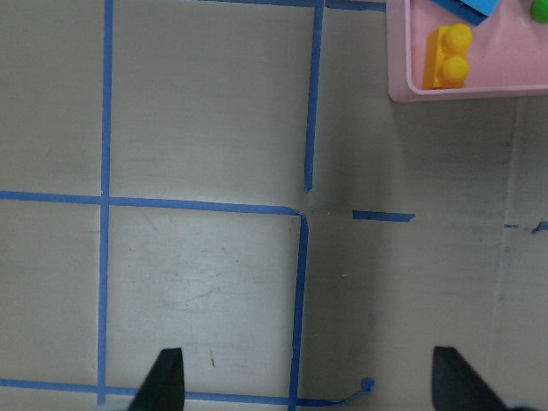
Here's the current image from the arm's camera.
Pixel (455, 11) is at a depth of 450 mm.
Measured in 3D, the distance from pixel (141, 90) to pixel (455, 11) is 367 mm.
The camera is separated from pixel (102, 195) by 493 mm.
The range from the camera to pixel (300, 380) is 511 mm.
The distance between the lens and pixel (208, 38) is 471 mm.
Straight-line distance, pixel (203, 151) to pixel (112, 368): 296 mm.
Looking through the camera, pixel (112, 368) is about 515 mm away.
